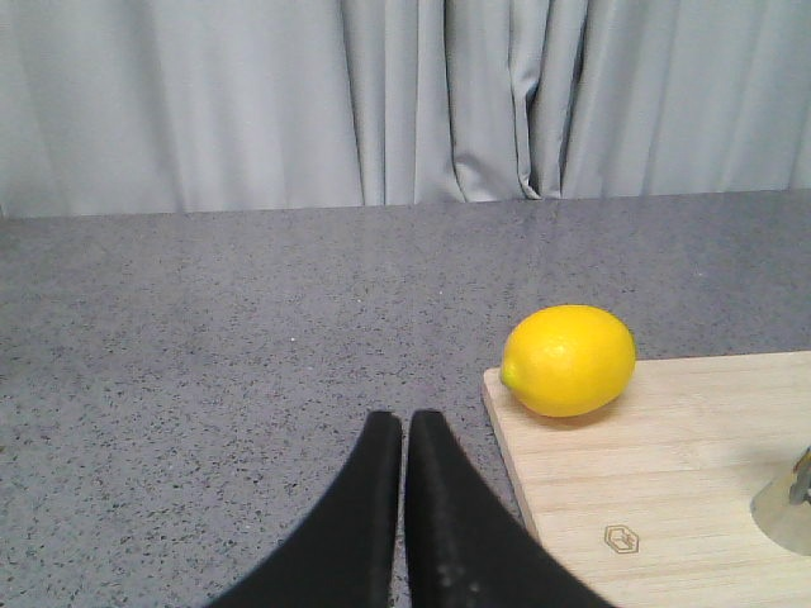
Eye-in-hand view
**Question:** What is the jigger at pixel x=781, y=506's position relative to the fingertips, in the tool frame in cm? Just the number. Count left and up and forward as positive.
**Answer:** [-19.4, -15.0, +16.1]

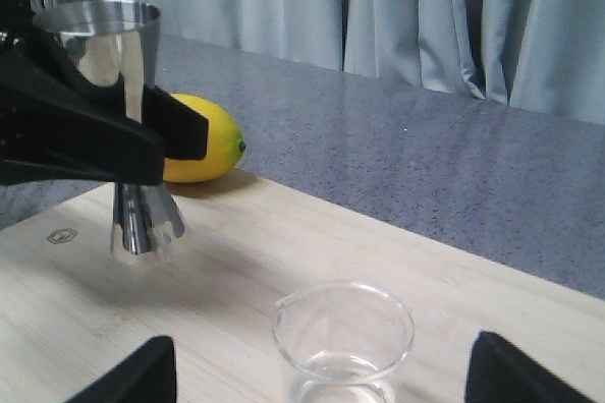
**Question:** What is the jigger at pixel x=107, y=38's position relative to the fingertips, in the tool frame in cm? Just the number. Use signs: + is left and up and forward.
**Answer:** [+7.9, +7.3, +9.7]

